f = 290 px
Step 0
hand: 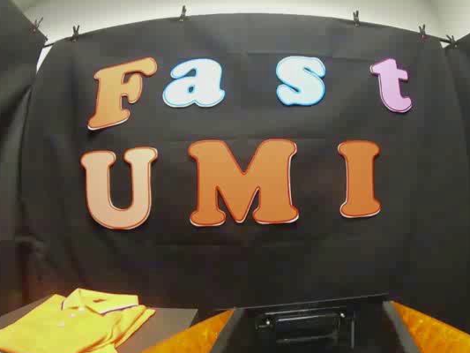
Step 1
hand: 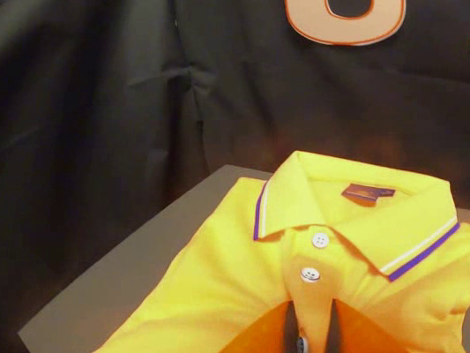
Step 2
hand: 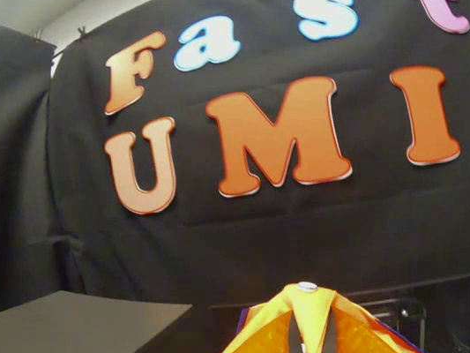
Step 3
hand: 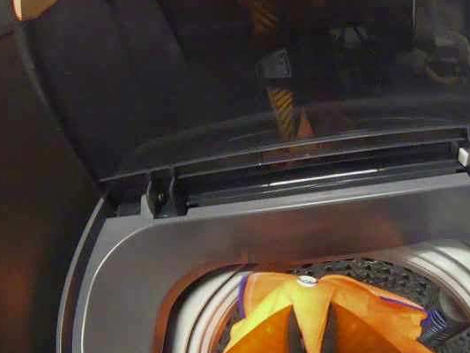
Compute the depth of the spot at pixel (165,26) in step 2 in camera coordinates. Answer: ~100.4 cm
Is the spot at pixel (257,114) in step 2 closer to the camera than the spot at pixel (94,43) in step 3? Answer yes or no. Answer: No
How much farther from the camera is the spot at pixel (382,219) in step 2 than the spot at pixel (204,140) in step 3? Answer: 47.2 cm
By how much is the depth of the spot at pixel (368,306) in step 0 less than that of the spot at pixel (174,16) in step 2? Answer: 50.0 cm
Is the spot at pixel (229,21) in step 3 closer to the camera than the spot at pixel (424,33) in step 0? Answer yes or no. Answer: Yes
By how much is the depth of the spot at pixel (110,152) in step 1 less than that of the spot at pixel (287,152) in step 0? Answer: 32.9 cm
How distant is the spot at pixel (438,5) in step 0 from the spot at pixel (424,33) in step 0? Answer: ~42.5 cm
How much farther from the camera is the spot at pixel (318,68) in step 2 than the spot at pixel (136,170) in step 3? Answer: 52.5 cm
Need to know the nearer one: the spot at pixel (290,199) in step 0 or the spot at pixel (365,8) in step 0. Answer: The spot at pixel (290,199) in step 0
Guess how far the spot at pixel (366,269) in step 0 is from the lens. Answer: ~92.4 cm
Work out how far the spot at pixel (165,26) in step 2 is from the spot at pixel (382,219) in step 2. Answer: ~112.6 cm
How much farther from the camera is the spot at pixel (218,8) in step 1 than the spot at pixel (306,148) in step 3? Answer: 48.9 cm
